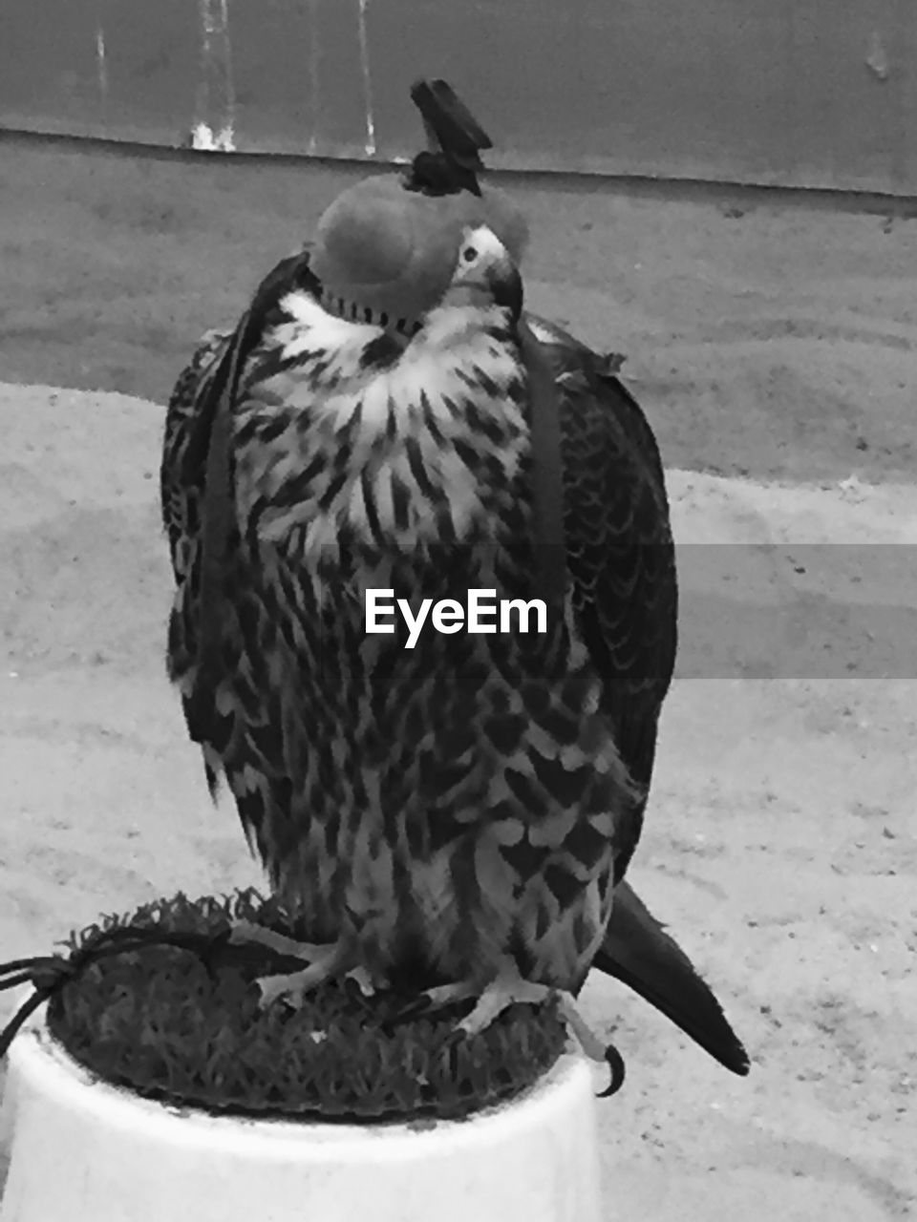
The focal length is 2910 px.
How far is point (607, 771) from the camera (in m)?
1.26
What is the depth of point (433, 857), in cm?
124.2
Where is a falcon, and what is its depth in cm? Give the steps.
Location: (426, 507)
Edge pixels: (418, 90), (492, 1021)
Apparent size = sqrt((492 - 418)^2 + (1021 - 90)^2) = 934 px
Actual size: about 39.0 cm
Depth = focal length * actual size / apparent size = 2910 * 39.0 / 934 = 121.5 cm
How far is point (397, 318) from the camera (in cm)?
112.6
